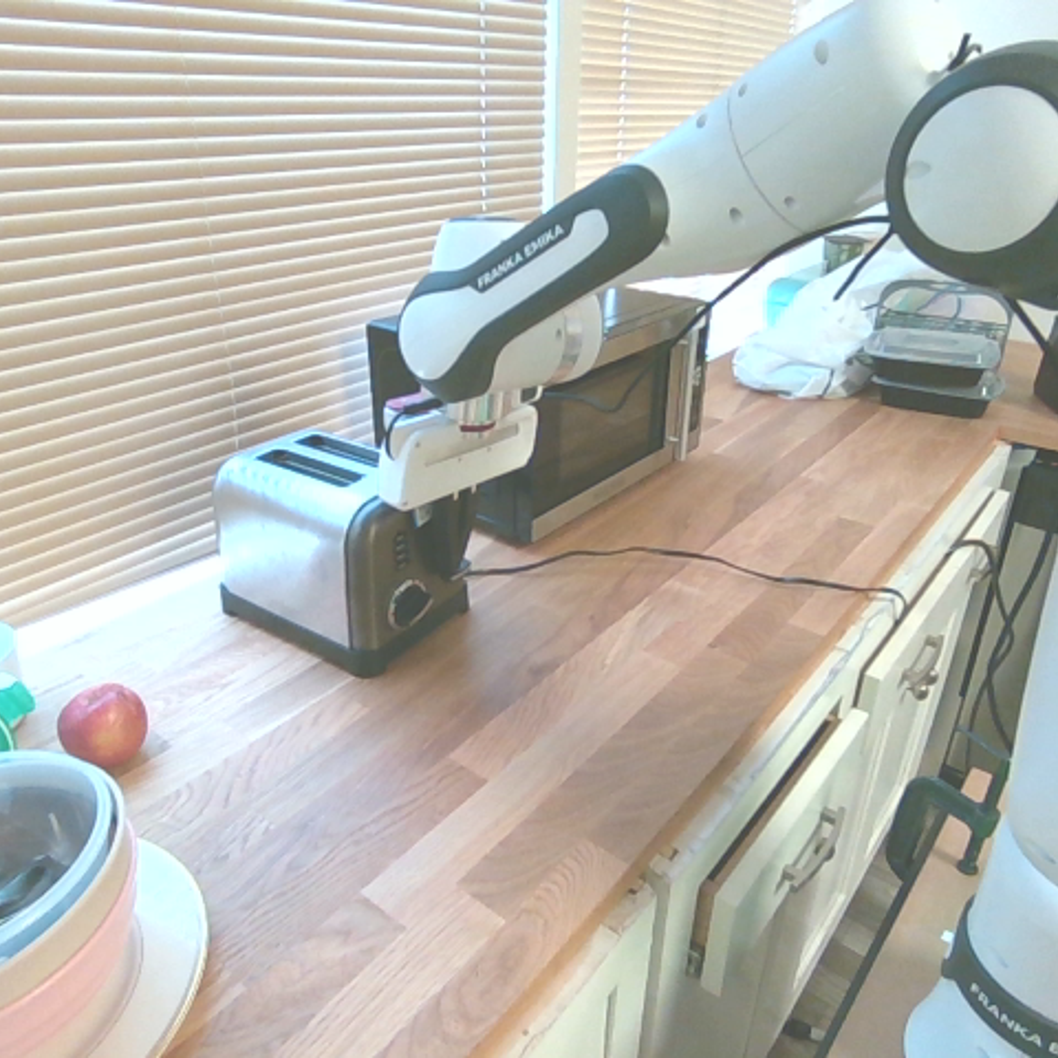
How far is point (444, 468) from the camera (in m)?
0.836
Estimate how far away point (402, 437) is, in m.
0.791
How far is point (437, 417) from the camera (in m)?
0.828
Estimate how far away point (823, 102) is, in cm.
48.4
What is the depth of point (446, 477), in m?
0.843
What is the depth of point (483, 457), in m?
0.880
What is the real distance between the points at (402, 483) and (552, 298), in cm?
25.9
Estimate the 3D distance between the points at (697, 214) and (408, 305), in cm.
23.6
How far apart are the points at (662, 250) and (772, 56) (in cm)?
12.2
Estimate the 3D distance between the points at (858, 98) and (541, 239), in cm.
20.8
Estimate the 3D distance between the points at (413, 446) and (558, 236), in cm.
26.4
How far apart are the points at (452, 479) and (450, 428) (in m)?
0.054
